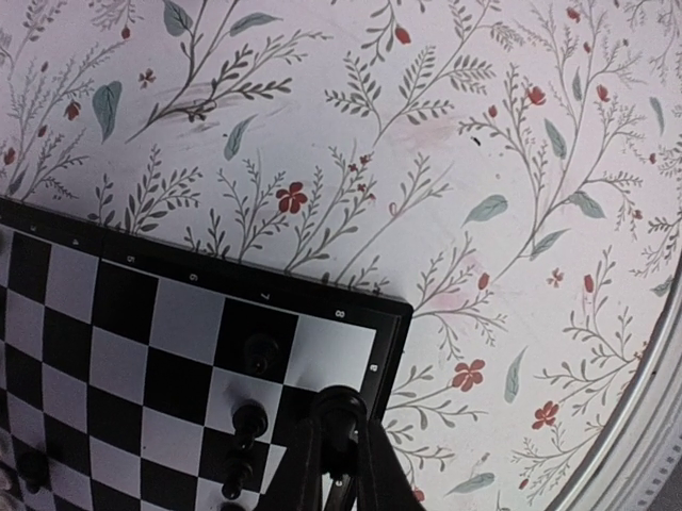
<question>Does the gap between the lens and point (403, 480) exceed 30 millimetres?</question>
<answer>Yes</answer>
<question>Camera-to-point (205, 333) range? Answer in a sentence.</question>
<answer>It's 145 millimetres away.</answer>
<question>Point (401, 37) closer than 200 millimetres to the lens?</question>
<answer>Yes</answer>
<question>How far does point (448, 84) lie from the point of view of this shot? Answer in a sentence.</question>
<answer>It's roughly 165 millimetres from the lens.</answer>
